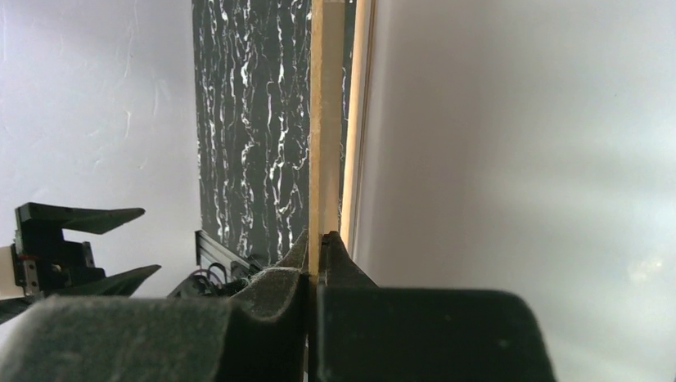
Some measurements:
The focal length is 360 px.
Operator: How far into the scene is the spot at pixel 469,182, counting from the camera? [cm] Digits only.
Robot: 32.3
Operator: How far into the scene is the spot at pixel 363,71, counting from the camera? [cm] Digits only.
Robot: 39.7
Operator: How far into the scene is the spot at pixel 385,222, counting from the camera? [cm] Digits only.
Robot: 40.8
Operator: How far into the scene is the spot at pixel 419,52, counting from the camera? [cm] Digits only.
Robot: 35.1
Operator: How far into the scene is the spot at pixel 101,169, counting from the camera? [cm] Digits only.
Robot: 75.2
